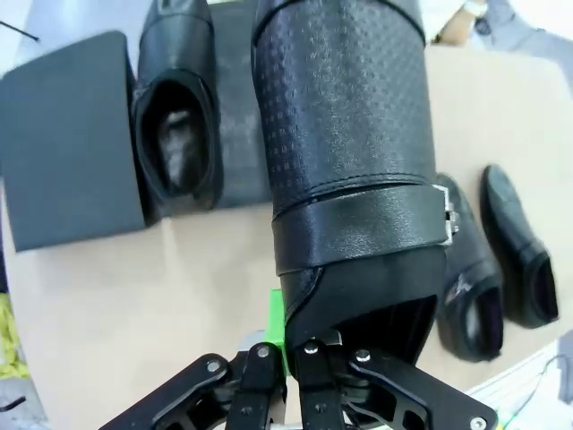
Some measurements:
Query: What's the camera's distance to the point at (145, 334) in metres? Reply in plain English.
Result: Around 0.40 m.
Query: Would the point at (491, 189) be more than 0.3 m from the camera in this shot?
Result: Yes
Query: What is the distance between the camera and the point at (277, 187) in metres? Reply in plain English.
Result: The depth is 0.11 m.
Query: What depth would a depth sensor at the camera report for the point at (141, 53) in metres? Reply in plain English.
Result: I'd say 0.28 m.
Query: Given the point at (243, 183) and the point at (308, 234), return the one farther from the camera. Reply in plain English.
Result: It's the point at (243, 183).
